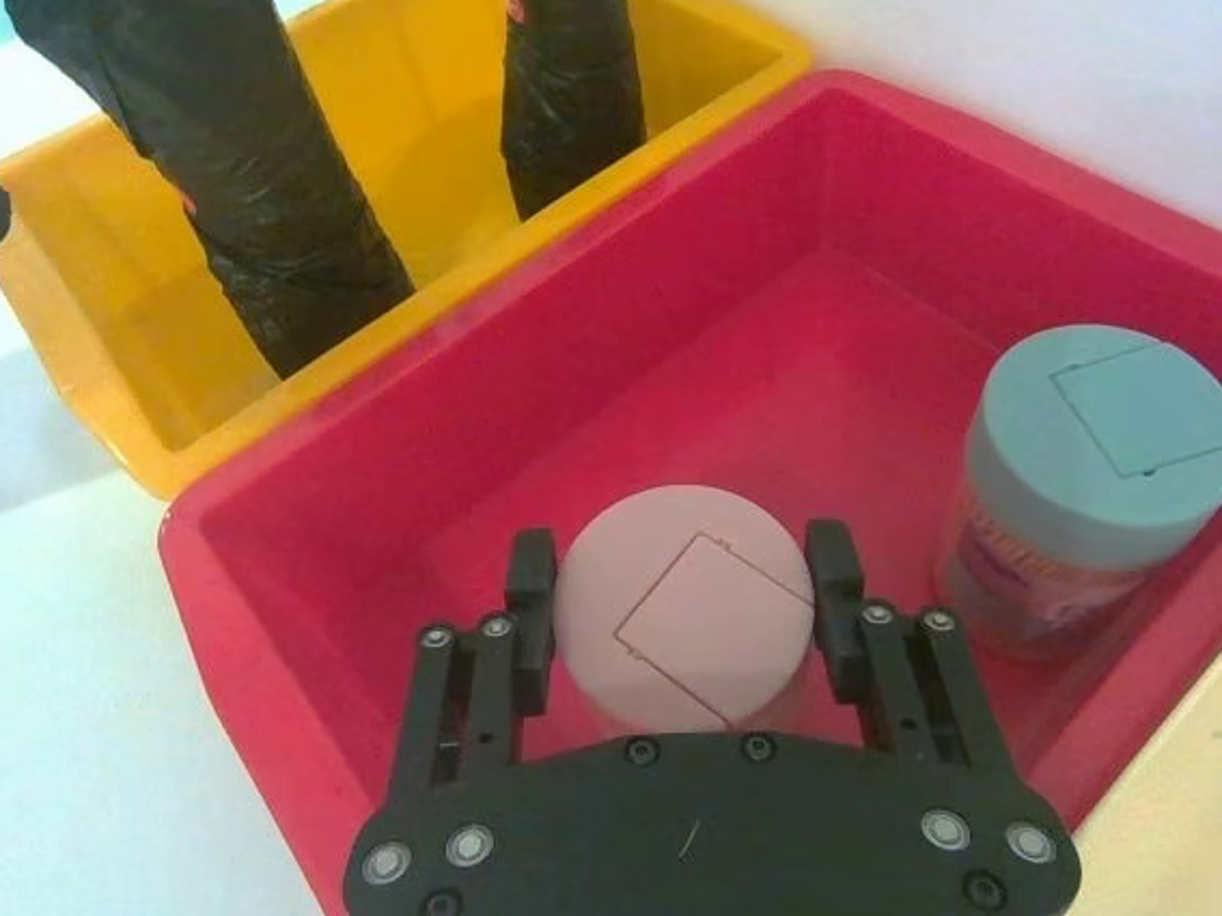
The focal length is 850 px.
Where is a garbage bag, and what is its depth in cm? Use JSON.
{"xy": [574, 108], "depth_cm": 29.4}
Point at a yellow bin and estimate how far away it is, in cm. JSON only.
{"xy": [154, 311], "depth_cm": 32.7}
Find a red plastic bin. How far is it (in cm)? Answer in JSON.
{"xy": [781, 324], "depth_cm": 29.3}
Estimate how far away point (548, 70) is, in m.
0.286
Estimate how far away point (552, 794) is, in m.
0.108
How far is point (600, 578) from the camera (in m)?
0.164
